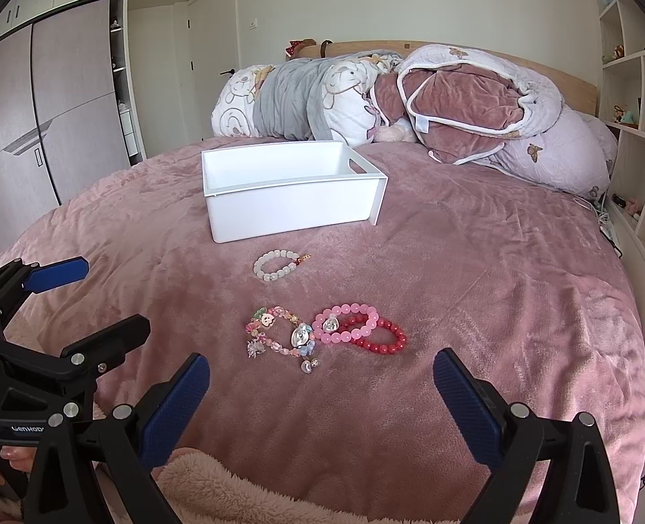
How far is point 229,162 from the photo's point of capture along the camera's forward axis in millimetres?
480

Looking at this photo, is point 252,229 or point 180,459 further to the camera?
point 252,229

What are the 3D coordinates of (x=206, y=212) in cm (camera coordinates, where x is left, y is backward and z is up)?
(23.1, -50.9, 10.1)

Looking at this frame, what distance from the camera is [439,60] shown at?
0.72 m

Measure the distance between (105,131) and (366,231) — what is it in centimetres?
228.3

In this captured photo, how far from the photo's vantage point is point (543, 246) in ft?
1.44

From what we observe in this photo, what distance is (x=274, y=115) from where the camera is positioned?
1.09 metres

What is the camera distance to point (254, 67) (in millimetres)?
1199

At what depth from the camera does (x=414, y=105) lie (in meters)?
0.82

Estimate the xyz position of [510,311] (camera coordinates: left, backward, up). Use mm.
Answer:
(-261, -313, -66)

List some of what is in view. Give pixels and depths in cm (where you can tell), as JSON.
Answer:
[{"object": "fluffy cream blanket", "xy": [255, 513]}, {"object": "empty white bin", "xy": [291, 189], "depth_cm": 39.7}]

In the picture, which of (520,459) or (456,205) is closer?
(520,459)

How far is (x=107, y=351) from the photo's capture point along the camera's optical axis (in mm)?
95

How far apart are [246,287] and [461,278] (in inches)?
12.20

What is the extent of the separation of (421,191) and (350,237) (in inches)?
12.00

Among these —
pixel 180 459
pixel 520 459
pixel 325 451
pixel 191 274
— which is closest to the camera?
pixel 520 459

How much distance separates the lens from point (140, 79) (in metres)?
1.81

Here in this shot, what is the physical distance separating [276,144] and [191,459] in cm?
51.6
